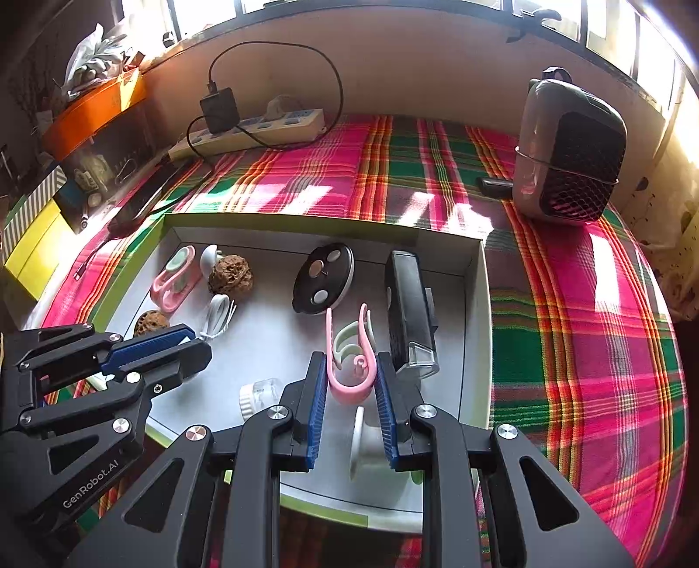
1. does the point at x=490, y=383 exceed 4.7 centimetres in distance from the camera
Yes
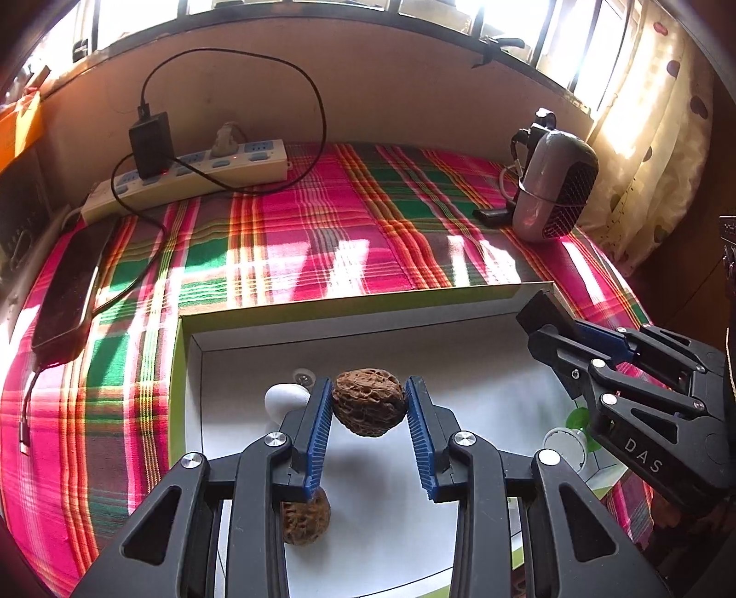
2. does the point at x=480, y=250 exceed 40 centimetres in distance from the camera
No
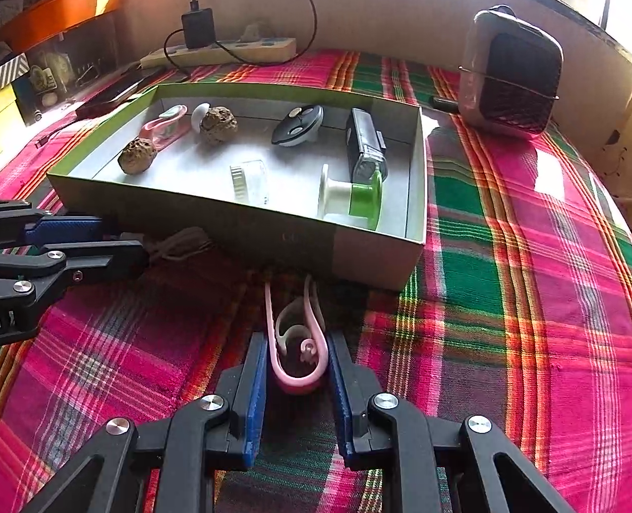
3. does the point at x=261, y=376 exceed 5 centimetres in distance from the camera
Yes
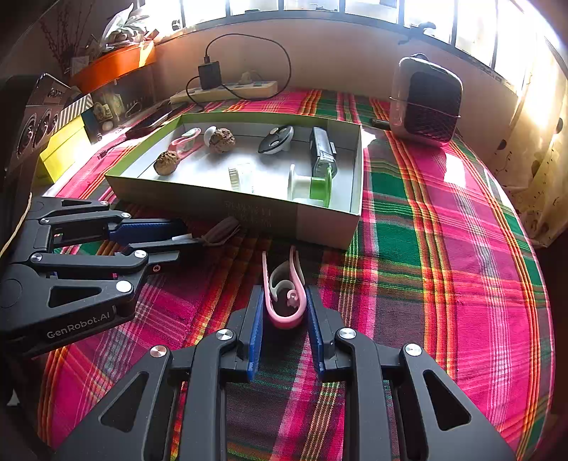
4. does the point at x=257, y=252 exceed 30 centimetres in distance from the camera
No
